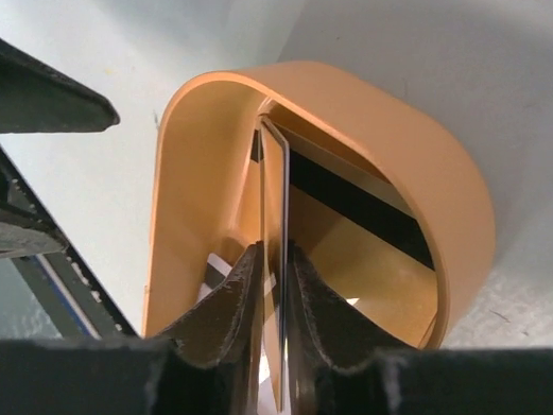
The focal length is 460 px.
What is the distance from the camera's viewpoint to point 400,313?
159 millimetres

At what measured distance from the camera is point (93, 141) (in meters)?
0.271

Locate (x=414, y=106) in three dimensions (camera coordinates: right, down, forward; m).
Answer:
(0.040, -0.029, 0.132)

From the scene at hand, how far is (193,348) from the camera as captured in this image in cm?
7.1

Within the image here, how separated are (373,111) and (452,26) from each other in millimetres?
33

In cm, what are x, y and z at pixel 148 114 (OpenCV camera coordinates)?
(-6.3, -4.6, 22.4)

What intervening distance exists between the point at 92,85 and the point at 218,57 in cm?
10.5

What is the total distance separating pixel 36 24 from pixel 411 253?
25.4 centimetres

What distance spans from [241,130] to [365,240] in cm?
5.9

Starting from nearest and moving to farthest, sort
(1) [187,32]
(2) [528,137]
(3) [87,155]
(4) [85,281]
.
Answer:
(2) [528,137] < (1) [187,32] < (3) [87,155] < (4) [85,281]

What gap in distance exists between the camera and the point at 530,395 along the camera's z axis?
31 mm

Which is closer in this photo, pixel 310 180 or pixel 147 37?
pixel 310 180

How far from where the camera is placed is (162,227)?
0.169 m

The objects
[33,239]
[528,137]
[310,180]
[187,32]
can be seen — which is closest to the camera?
[528,137]

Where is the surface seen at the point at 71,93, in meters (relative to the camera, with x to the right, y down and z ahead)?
(-0.072, -0.040, 0.160)

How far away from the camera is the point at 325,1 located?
0.459 ft

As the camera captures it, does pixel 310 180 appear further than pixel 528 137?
Yes

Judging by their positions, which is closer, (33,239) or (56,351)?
(56,351)

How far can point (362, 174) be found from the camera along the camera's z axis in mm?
146

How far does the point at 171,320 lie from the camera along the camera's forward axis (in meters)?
0.213

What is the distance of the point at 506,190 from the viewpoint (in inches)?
4.87

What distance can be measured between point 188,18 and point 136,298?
19.5cm

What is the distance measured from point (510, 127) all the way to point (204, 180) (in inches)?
4.12
